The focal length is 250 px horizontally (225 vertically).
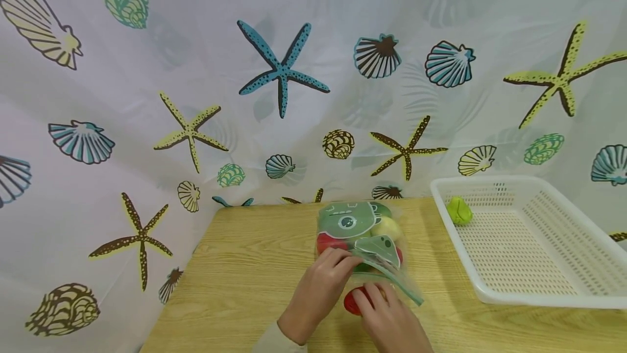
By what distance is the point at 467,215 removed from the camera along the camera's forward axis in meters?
0.609

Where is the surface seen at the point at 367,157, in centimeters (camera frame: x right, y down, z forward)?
(15.0, -5.4, 66.0)

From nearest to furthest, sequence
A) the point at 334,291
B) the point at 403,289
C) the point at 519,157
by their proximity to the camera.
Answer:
1. the point at 334,291
2. the point at 403,289
3. the point at 519,157

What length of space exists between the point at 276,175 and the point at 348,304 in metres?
0.404

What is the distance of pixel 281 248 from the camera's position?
663 mm

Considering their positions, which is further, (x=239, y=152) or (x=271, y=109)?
(x=239, y=152)

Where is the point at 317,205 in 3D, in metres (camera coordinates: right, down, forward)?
(0.016, 0.104, 0.772)

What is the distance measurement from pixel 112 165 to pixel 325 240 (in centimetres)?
47.1

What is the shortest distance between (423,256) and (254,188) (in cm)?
50.9

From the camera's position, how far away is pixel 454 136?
1.979ft

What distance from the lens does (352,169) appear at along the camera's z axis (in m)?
0.692

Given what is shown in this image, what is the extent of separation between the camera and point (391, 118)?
576 mm

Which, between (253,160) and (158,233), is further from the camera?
(253,160)

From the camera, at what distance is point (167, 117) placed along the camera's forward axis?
1.781 ft

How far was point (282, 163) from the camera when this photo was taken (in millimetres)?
656

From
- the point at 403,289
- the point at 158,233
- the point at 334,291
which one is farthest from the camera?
the point at 158,233

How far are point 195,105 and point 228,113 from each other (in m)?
0.076

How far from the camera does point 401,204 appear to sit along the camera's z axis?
2.413ft

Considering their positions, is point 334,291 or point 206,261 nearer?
point 334,291

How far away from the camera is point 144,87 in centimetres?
48.3

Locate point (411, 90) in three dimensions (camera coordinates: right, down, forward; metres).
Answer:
(0.215, -0.204, 0.532)

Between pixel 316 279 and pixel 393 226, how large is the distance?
0.300m

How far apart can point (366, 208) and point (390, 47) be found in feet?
1.324
